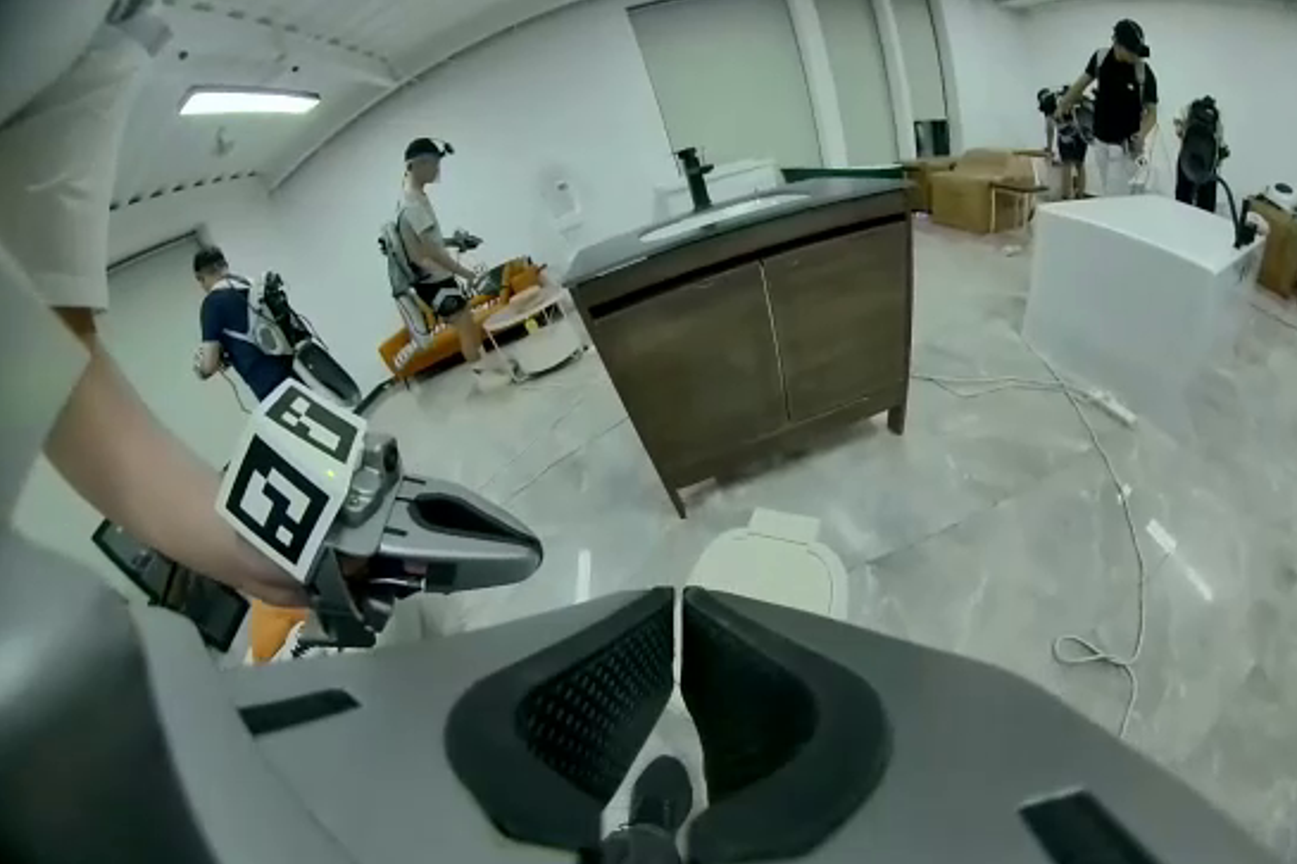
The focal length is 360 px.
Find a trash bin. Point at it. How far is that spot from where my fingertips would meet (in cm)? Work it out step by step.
Where the fingertips would meet: at (662, 591), depth ≈ 10.7 cm
Trash bin: at (769, 560), depth ≈ 48.4 cm
Ahead = object depth − fingertip depth = 48.4 − 10.7 = 37.7 cm
Right of the fingertips ≈ 12.6 cm
Down from the fingertips ≈ 14.3 cm
Distance = √(ahead² + right² + down²) = √(37.7² + 12.6² + 14.3²) = 42.2 cm
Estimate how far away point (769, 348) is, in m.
0.815
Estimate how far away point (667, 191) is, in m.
2.645
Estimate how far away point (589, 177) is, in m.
2.836
